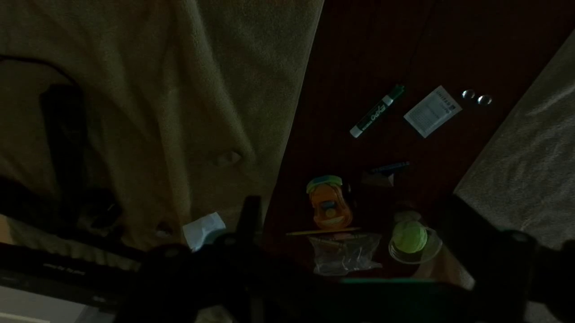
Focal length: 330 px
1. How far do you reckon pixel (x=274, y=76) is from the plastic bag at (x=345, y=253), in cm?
41.8
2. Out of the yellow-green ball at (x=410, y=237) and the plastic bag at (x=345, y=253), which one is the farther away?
plastic bag
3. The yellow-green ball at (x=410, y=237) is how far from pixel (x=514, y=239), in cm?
52.9
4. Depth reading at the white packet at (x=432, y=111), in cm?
58.5
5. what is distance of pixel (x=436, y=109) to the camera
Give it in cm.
58.2
